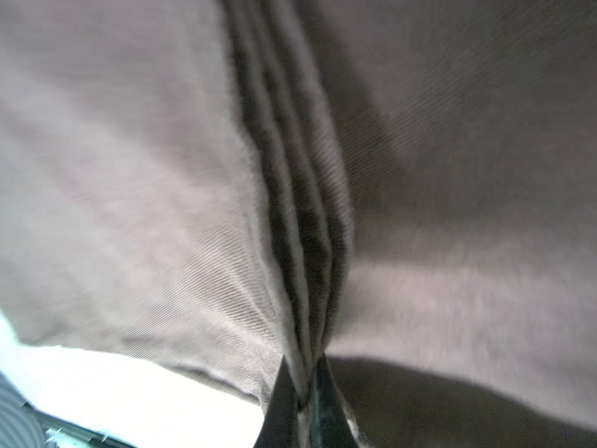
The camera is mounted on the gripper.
Judging from the image, how far is point <300, 330> from point <68, 397> (cm)? 48.2
What depth does the camera see point <68, 397> at (cm)? 37.3
does point <454, 226> exceed 20 centimetres in distance from the camera No.
Given 5 centimetres, is point <423, 136> nearer the camera than that? No.
What's the distance to point <445, 187> from the camera position (cm)? 7.8
